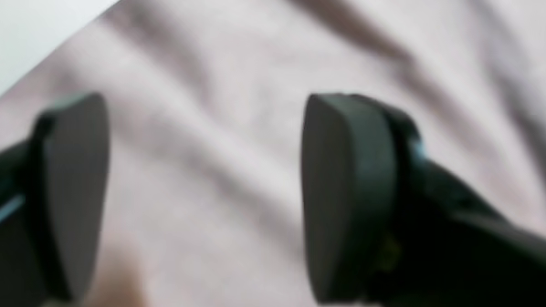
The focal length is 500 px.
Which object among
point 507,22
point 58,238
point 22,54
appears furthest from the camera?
point 507,22

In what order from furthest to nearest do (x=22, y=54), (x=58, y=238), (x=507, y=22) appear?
1. (x=507, y=22)
2. (x=22, y=54)
3. (x=58, y=238)

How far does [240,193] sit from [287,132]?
0.029m

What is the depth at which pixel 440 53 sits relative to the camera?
0.728 feet

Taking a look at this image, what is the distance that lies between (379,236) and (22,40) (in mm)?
127

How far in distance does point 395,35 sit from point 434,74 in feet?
0.079

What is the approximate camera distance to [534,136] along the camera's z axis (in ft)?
0.793

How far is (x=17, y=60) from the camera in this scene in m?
0.148

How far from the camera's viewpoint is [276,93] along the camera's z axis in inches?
7.15

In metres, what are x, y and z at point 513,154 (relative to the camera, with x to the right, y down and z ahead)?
(0.105, 0.000, 0.235)

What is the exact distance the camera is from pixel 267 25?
184mm

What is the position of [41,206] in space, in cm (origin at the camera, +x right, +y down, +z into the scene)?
(-3.8, 0.9, 7.7)

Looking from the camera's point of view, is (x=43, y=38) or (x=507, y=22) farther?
(x=507, y=22)

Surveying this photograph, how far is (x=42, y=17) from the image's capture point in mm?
153

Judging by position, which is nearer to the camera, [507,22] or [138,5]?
[138,5]

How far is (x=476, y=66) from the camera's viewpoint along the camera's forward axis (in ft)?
0.754

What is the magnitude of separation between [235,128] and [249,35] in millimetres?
35

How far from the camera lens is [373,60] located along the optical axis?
206 millimetres

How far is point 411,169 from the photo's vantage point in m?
0.084

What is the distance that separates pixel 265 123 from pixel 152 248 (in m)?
0.059

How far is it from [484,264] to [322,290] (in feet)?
0.103

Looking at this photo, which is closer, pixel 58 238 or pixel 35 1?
pixel 58 238

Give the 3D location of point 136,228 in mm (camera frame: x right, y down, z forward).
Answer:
(-44, 24, 155)
